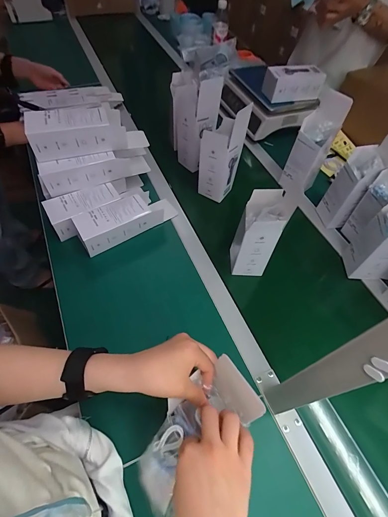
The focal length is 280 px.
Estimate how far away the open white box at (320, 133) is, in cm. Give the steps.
Endpoints: (336, 90), (286, 191)
True size ≈ 28.3 cm
Size in the image = √((336 - 286)² + (191 - 90)²) = 113 px
Depth = focal length · true size / size in the image = 280 · 28.3 / 113 = 70.1 cm
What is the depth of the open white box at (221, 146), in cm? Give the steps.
Endpoints: (242, 108), (219, 202)
True size ≈ 24.0 cm
Size in the image = √((242 - 219)² + (202 - 108)²) = 97 px
Depth = focal length · true size / size in the image = 280 · 24.0 / 97 = 69.3 cm
